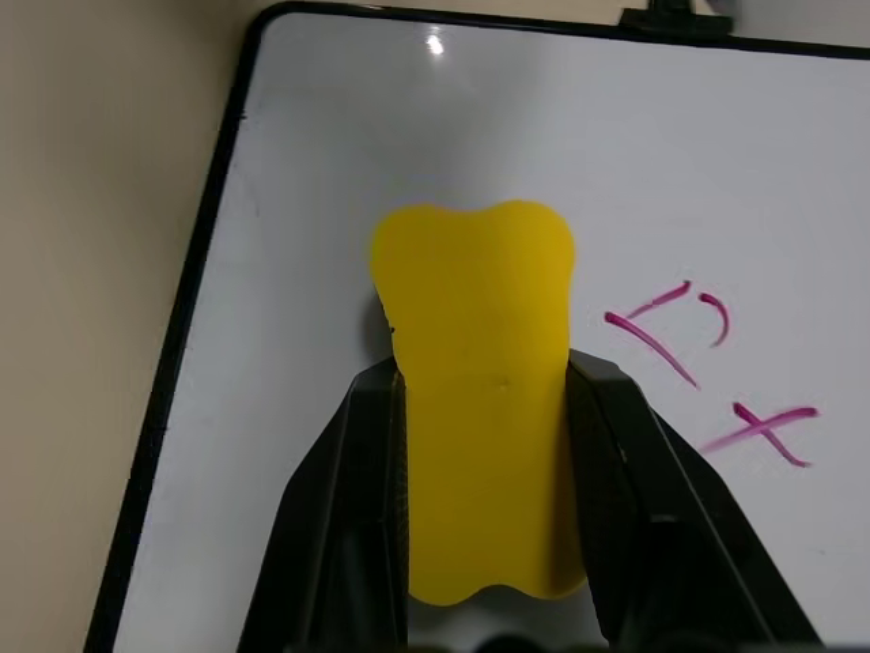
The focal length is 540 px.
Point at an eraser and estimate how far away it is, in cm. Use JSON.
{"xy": [477, 395], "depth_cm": 8.8}
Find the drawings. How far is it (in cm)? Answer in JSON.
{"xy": [772, 425], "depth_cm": 11.0}
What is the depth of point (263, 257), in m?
0.115
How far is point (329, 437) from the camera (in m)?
0.074
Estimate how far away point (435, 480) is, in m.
0.085
